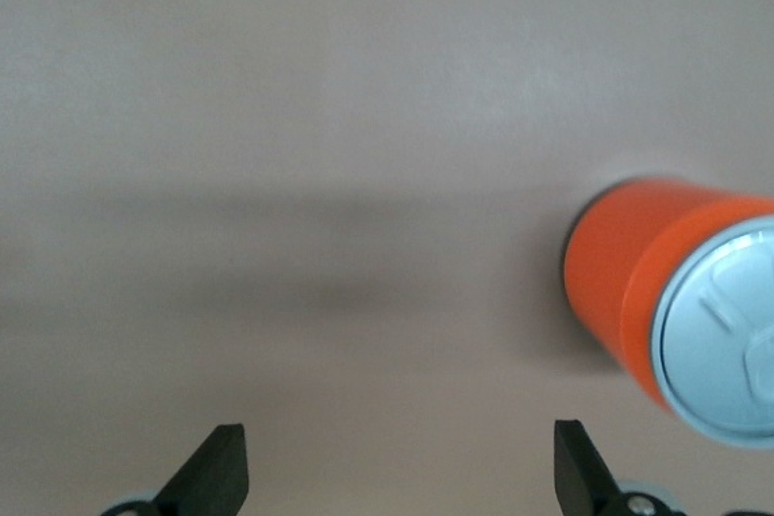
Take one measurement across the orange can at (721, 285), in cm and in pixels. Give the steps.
True span ≈ 17.1 cm
Opposite edges: (694, 426), (739, 193)
Span in the image = √((739 - 694)² + (426 - 193)²) = 237 px
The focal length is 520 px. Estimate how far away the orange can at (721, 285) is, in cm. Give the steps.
Distance from the camera = focal length · true span / span in the image = 520 · 17.1 / 237 = 37.5 cm
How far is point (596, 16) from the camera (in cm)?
50.1
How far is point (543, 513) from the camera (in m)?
0.616
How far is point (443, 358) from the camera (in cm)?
57.4
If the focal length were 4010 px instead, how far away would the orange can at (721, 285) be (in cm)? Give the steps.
Distance from the camera = focal length · true span / span in the image = 4010 · 17.1 / 237 = 289.3 cm
